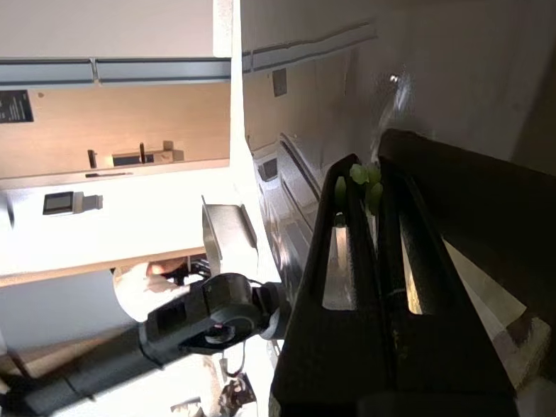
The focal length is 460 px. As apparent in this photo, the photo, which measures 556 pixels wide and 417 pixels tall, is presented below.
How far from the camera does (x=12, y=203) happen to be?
2.30 metres

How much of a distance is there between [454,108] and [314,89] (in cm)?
10.2

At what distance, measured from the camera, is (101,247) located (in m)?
2.42

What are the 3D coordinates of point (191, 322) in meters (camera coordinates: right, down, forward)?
(-0.108, 0.144, 0.600)

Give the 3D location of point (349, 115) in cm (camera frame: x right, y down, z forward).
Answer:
(3.0, -3.9, 18.9)

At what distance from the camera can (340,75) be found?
0.642 feet

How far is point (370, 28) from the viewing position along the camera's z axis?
17.0cm

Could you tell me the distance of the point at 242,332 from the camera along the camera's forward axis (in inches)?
24.23

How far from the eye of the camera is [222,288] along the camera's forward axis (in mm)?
624

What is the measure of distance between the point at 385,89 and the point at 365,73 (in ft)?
0.05

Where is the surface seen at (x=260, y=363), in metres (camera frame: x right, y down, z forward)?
(-0.038, 0.349, 1.057)

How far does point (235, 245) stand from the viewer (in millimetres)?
1108

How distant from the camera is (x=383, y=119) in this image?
16.6cm

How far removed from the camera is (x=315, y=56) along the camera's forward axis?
0.711 feet

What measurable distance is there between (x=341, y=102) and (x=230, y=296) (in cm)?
45.6
